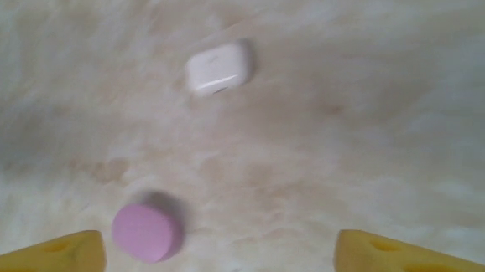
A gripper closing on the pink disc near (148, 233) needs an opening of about 42 millimeters.
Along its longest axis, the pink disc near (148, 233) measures 62 millimeters.
